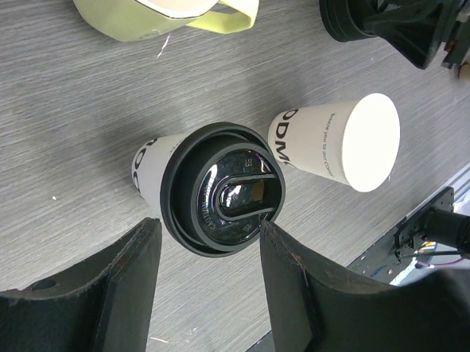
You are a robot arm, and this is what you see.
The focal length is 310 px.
Q: Should the TCP slide left or right to align with the cup at column 345, row 142?
A: right
Q: What advance is still needed to bring the fingertips level with the cup at column 345, row 142?
A: 11.1 centimetres
Q: How far away along the pointing direction is the yellow mug at column 124, row 17 from the gripper fingertips?
A: 10.6 centimetres
Q: Relative to my gripper, is the yellow mug at column 124, row 17 on the left or the right?
A: left
